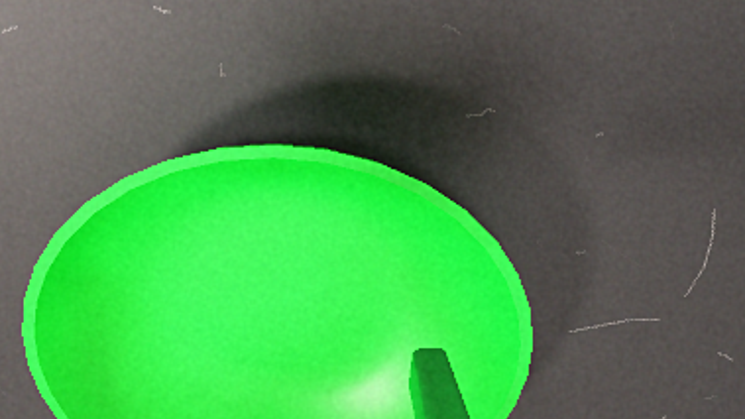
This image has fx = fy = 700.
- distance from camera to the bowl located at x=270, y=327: 22 cm
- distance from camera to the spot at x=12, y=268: 22 cm
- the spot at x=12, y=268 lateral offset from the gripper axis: Left: 7 cm
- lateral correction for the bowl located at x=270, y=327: Right
